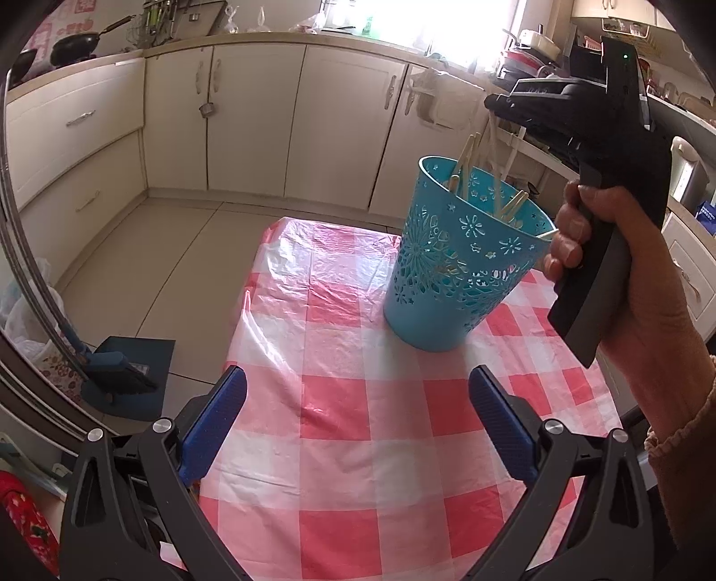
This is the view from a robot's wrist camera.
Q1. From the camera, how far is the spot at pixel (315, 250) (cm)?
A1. About 33.6 cm

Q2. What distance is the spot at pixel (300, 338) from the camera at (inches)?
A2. About 9.7 in

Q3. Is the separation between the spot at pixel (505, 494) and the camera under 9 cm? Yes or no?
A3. No

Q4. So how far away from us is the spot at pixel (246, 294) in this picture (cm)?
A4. About 26.3 cm

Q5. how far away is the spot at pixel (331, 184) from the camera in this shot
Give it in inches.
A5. About 43.1 in

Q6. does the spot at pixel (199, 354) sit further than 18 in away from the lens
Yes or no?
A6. Yes

